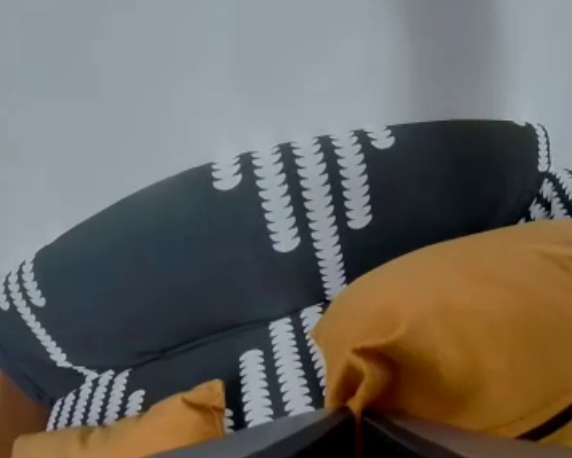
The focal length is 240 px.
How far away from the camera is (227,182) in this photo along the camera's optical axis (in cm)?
36.8

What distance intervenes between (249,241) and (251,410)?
25.6cm

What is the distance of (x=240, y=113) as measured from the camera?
358 mm

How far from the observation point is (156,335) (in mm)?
400

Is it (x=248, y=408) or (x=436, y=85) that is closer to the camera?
(x=248, y=408)

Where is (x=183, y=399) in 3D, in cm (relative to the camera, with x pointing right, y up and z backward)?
(-11.8, -17.3, -21.5)

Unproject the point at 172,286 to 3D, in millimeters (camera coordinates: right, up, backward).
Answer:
(-188, -87, -384)

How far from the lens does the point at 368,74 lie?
352 mm

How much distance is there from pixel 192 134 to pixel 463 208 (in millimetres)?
495

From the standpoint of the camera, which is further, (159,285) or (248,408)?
(159,285)

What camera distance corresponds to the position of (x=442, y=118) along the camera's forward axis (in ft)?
1.311

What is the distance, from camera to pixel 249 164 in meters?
0.373

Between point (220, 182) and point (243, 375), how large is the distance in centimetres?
29.8

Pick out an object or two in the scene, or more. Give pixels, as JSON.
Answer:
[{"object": "cushion", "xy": [522, 318]}]

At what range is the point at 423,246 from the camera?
0.420 m

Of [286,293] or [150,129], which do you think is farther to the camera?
[286,293]

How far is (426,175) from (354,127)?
152mm

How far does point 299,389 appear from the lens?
0.994 ft
